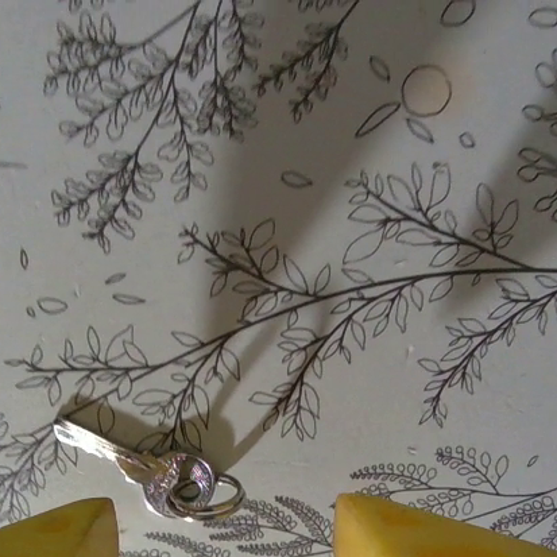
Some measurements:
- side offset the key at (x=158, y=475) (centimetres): 1.4 left
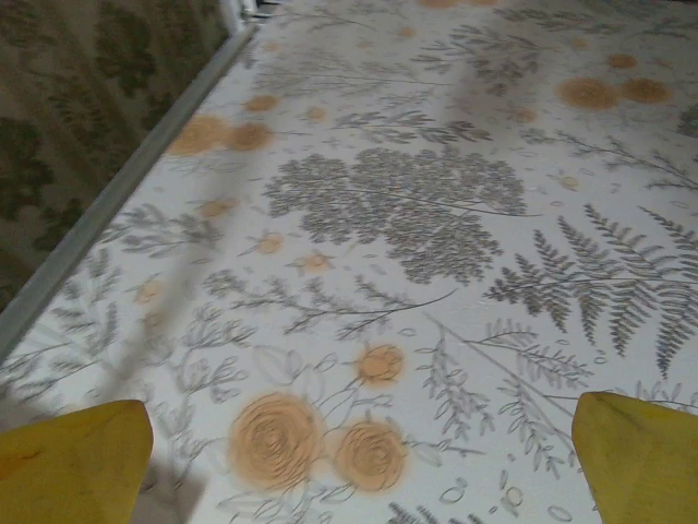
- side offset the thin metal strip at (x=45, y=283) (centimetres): 21.3 left
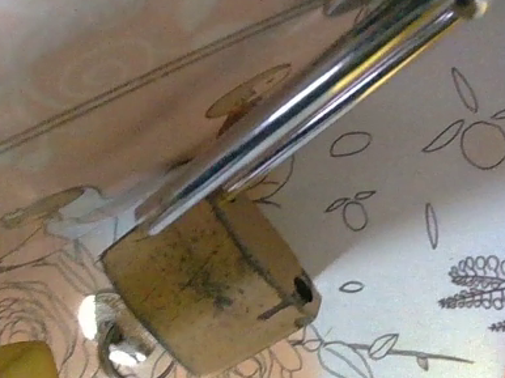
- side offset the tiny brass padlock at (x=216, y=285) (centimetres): 1.1 left
